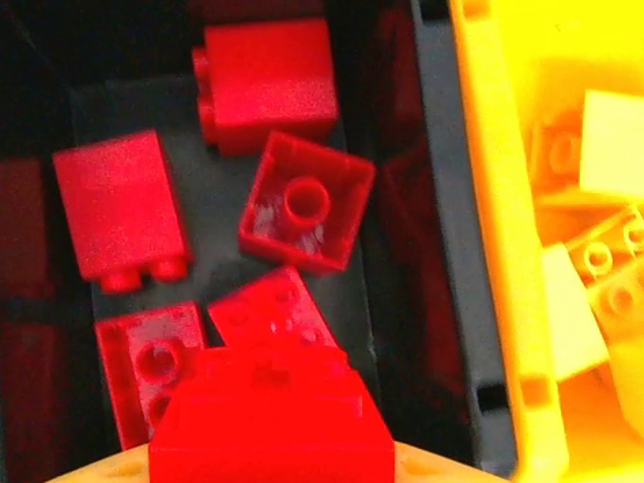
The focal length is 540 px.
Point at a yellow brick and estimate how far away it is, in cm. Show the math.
Position in the image: (576, 336)
Edges: (569, 254), (581, 370)
Apparent size = sqrt((581 - 569)^2 + (370 - 254)^2) = 117 px
Real size: about 3.6 cm
Distance = focal length * real size / apparent size = 540 * 3.6 / 117 = 16.6 cm
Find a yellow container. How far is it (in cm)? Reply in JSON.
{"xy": [557, 21], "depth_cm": 19.4}
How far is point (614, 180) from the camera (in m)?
0.169
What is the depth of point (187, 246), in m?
0.175
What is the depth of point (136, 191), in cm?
16.1
